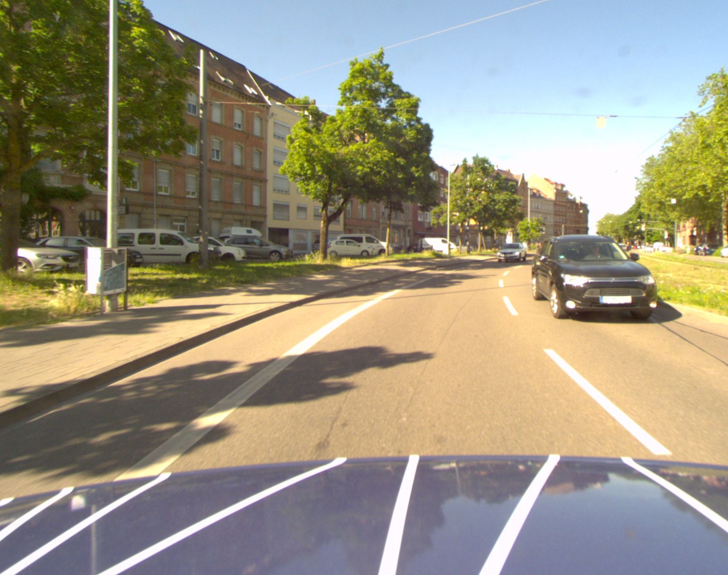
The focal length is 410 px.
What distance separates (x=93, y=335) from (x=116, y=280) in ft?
5.39

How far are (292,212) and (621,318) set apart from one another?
3979 centimetres

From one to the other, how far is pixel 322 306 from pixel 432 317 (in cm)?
347

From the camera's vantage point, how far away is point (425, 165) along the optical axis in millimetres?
24507

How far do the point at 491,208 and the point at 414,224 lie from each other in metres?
24.3

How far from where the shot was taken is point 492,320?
8533mm

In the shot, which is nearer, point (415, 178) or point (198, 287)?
point (198, 287)

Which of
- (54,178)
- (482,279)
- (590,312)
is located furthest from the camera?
(54,178)

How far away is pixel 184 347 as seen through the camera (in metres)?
6.86

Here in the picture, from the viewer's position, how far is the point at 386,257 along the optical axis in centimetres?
2973

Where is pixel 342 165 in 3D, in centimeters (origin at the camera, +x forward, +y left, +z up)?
(2077, 99, 622)

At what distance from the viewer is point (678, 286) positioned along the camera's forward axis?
11.1 metres

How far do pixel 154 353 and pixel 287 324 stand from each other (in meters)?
2.89

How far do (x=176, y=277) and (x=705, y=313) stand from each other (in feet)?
52.0

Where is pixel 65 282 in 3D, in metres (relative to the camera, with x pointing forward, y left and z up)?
(13.34, 8.56, 0.21)

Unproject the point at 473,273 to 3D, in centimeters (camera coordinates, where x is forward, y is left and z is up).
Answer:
(2132, -588, 73)

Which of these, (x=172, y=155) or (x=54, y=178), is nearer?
(x=172, y=155)

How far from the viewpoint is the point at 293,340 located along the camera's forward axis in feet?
24.7

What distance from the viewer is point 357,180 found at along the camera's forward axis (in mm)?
22161

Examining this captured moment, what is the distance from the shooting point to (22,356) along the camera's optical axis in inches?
248

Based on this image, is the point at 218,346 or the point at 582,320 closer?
the point at 218,346

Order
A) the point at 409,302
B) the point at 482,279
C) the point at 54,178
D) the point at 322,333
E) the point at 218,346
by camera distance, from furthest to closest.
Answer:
the point at 54,178 → the point at 482,279 → the point at 409,302 → the point at 322,333 → the point at 218,346

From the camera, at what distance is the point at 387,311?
10.3 m
